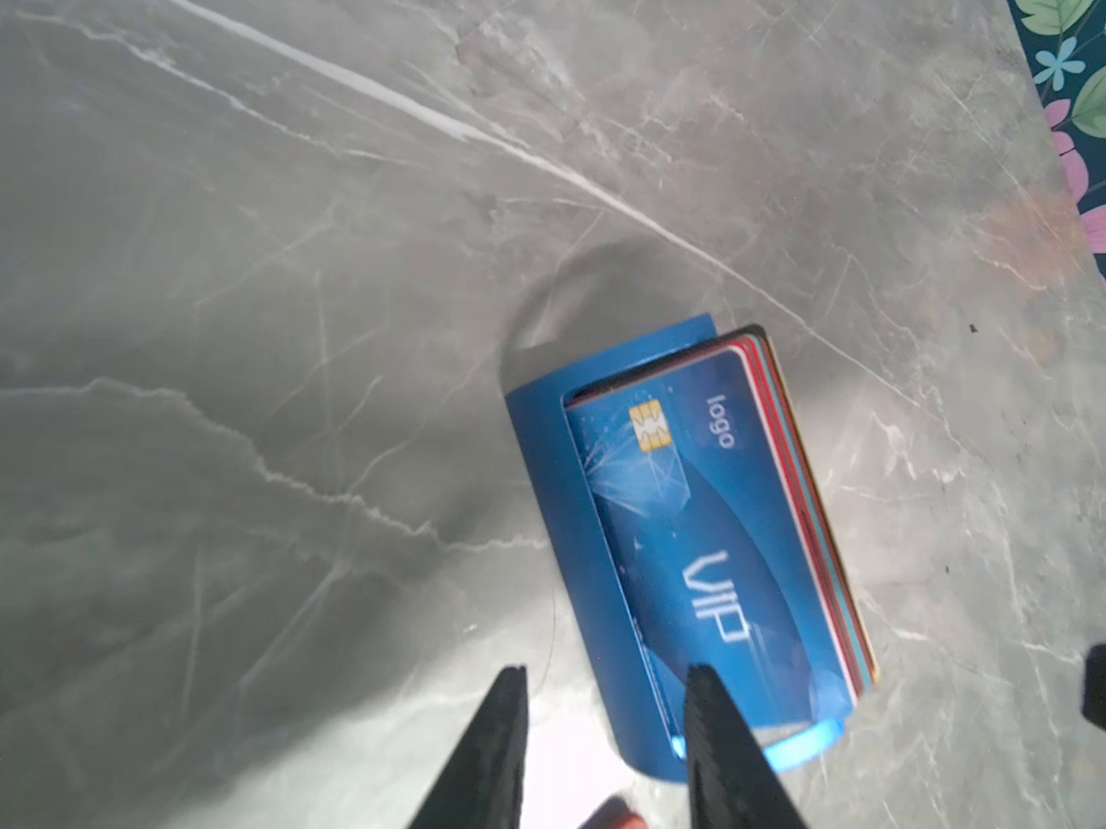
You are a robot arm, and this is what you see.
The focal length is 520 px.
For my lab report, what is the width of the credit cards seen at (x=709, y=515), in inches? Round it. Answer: 2 in
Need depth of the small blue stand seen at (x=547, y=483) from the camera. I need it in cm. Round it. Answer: 15 cm
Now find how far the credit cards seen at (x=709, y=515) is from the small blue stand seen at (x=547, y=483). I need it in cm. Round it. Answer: 5 cm
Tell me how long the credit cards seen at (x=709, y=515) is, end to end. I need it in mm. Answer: 91 mm
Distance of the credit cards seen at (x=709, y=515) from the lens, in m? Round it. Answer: 0.13 m
